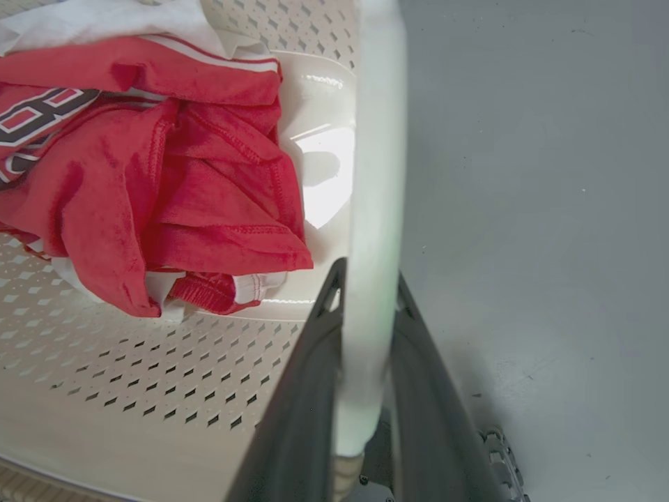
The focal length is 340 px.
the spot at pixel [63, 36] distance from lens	8.4 inches
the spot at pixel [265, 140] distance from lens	10.1 inches
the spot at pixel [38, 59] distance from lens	8.4 inches
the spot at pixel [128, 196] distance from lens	8.7 inches
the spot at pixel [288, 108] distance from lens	10.6 inches
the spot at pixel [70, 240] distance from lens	9.1 inches
